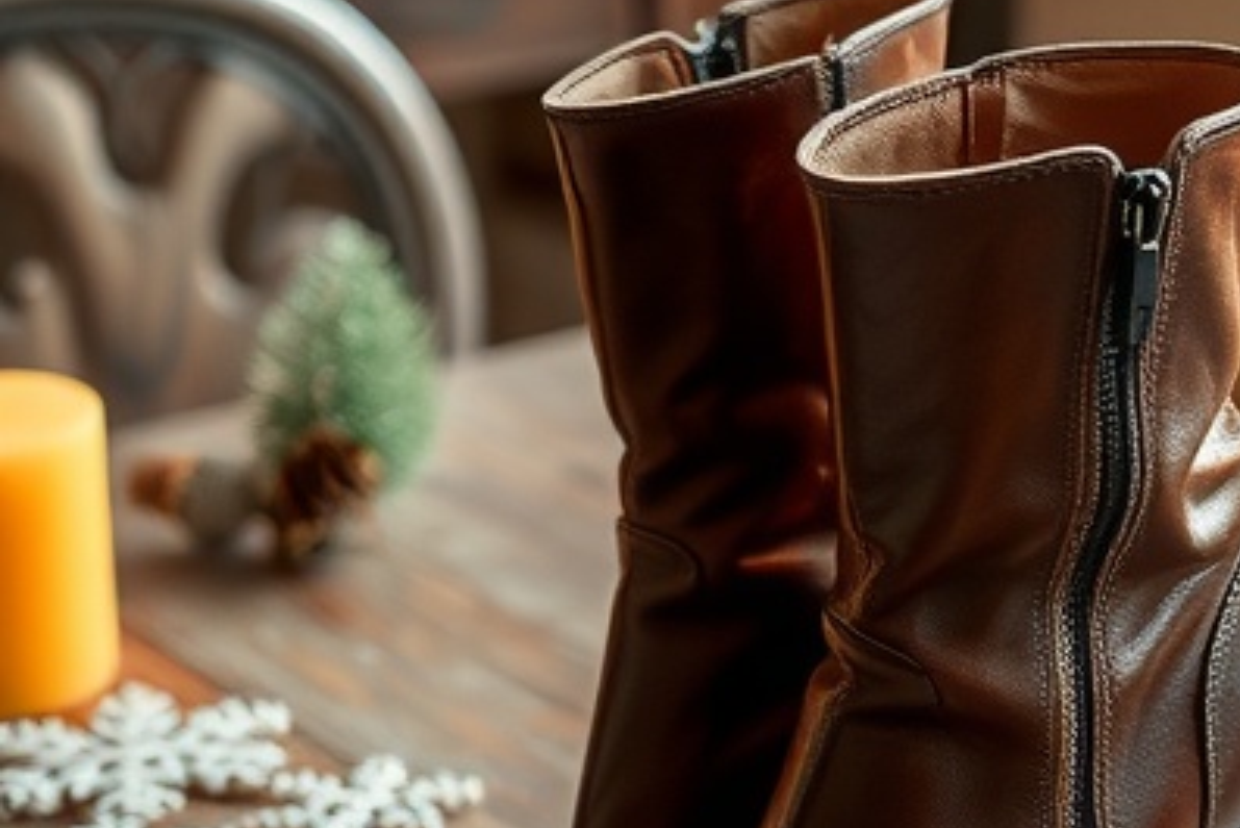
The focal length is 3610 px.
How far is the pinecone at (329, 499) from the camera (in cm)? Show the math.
Edge pixels: (375, 453), (275, 560)
True size ≈ 5.8 cm
Size in pixels = √((375 - 275)² + (560 - 453)²) = 146 px
Distance from the camera = focal length × true size / size in pixels = 3610 × 5.8 / 146 = 143.4 cm
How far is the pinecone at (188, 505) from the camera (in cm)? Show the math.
Edge pixels: (128, 499), (262, 499)
True size ≈ 5.3 cm
Size in pixels = 262 - 128 = 134 px
Distance from the camera = focal length × true size / size in pixels = 3610 × 5.3 / 134 = 142.8 cm
